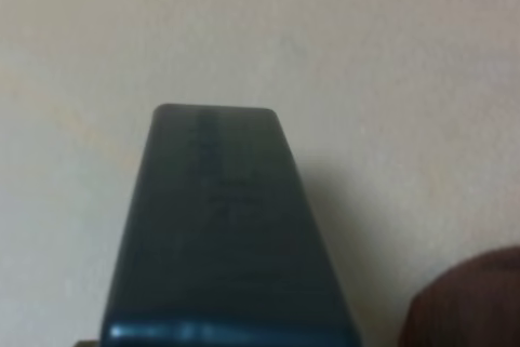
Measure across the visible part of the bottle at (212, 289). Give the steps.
Actual size ≈ 3.3 cm
Edges: (112, 287), (341, 293)
Size in the image = √((341 - 112)² + (293 - 287)²) = 229 px
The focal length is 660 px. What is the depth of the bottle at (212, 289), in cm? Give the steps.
Distance from the camera = focal length · actual size / size in the image = 660 · 3.3 / 229 = 9.5 cm
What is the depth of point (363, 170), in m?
0.228
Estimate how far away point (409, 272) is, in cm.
23.2
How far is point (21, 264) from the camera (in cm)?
25.0
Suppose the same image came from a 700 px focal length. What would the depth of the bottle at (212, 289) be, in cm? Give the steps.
Distance from the camera = focal length · actual size / size in the image = 700 · 3.3 / 229 = 10.1 cm
